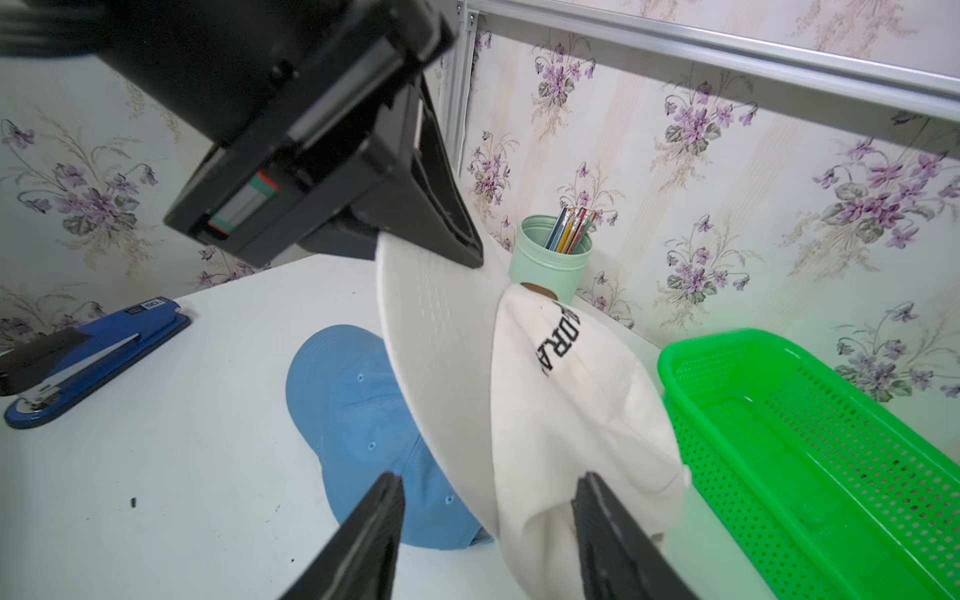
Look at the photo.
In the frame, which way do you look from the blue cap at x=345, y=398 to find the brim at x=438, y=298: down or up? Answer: Up.
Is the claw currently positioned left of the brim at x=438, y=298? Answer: No.
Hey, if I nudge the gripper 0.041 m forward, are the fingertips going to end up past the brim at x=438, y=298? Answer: No.
